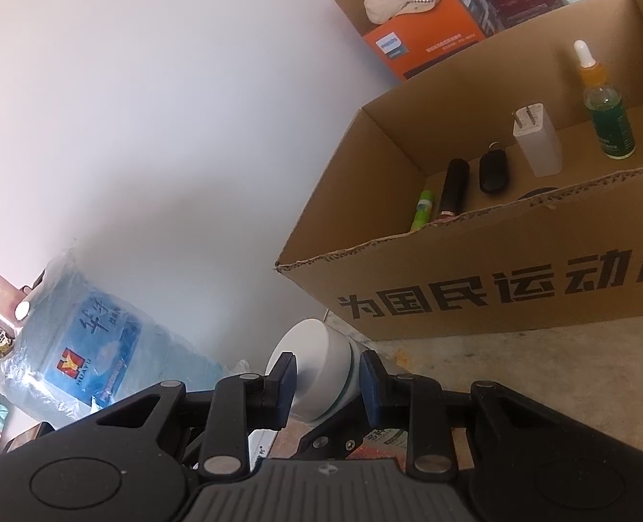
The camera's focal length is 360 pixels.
- pixel <291, 266> z distance from camera: 234 millimeters
- measured distance pixel <402, 247> to pixel <64, 313>: 472 millimeters
- farther item, pixel <428, 14> vs pixel <64, 313>: pixel <428, 14>
